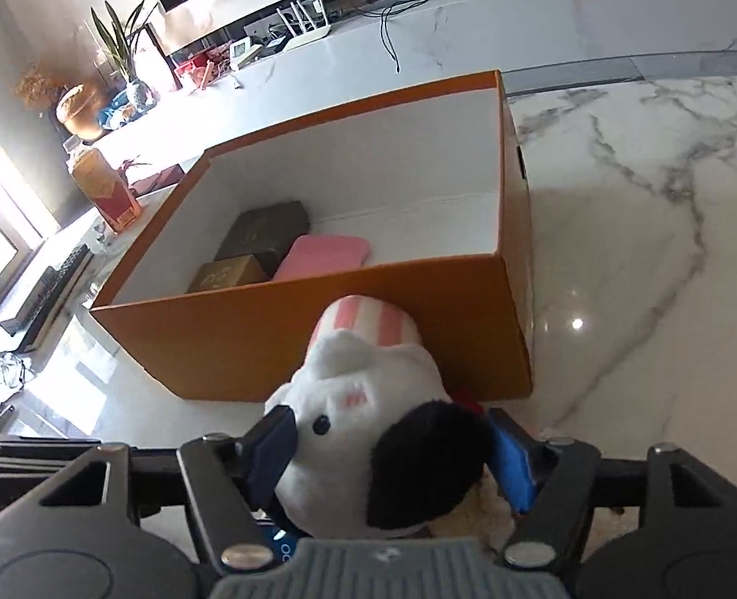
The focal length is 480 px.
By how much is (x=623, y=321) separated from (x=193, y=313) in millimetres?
271

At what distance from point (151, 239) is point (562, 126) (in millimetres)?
421

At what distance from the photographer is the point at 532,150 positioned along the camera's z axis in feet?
1.48

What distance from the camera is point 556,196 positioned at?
15.37 inches

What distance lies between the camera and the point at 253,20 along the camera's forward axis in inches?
71.80

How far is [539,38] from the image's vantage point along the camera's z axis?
143.1 centimetres

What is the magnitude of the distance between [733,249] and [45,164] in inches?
121.30

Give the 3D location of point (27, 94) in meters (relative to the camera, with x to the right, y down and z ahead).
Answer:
(-1.859, -1.109, 1.951)

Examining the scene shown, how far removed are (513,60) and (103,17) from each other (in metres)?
1.92

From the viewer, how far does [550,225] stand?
36.9cm

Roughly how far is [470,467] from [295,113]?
6.401 feet

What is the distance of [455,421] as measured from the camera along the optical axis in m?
0.12

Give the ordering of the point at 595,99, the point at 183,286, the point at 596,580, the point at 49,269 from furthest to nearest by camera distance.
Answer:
the point at 49,269
the point at 595,99
the point at 183,286
the point at 596,580

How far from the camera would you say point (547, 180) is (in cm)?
40.8

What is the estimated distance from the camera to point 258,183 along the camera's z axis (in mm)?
468

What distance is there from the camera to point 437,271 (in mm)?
210

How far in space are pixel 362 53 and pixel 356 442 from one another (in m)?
1.77

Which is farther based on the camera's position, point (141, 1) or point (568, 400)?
point (141, 1)

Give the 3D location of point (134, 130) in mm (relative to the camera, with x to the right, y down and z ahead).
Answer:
(-1156, -827, 2075)

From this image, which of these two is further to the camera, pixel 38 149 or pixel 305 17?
pixel 38 149

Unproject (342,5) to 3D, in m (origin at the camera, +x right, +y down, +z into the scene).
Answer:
(-0.115, -1.180, 1.685)

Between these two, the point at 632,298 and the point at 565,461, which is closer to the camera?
the point at 565,461

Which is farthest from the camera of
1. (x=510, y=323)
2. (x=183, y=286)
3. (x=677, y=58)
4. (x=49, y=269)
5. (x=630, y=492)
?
(x=677, y=58)
